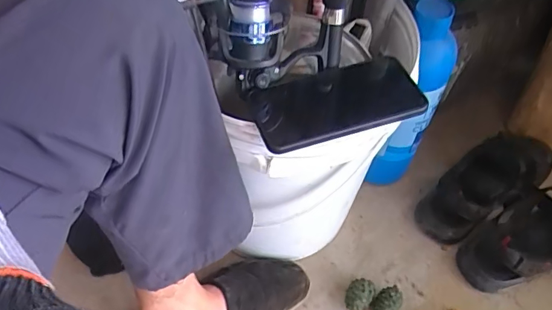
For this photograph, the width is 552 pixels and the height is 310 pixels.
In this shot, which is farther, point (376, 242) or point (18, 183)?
point (376, 242)

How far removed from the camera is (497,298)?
715 millimetres

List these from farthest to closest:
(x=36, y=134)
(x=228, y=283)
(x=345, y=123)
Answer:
(x=228, y=283) → (x=345, y=123) → (x=36, y=134)

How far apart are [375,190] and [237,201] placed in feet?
1.275

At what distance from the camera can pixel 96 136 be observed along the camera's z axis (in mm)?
340

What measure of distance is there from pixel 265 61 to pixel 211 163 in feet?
0.353

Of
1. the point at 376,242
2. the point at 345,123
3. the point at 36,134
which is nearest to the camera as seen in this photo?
the point at 36,134

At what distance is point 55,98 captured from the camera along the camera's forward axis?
32.2 cm

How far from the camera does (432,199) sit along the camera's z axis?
0.785 m

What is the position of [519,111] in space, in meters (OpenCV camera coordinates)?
(0.413, -0.070, 0.856)

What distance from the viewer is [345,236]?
0.777m

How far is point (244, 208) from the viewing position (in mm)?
512

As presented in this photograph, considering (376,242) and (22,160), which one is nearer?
(22,160)

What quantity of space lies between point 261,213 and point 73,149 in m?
0.280

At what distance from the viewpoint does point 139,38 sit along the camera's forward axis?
1.107ft

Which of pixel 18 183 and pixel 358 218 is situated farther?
pixel 358 218

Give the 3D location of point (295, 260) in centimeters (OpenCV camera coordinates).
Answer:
(2.8, 16.5, 72.6)

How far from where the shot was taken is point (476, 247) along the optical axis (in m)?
0.735

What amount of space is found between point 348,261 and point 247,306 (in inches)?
7.76

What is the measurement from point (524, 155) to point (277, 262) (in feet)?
1.521

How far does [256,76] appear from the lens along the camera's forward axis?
0.458 metres

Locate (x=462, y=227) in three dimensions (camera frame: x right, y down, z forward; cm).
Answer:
(29.0, 11.6, 75.6)

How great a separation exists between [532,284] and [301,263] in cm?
35.6
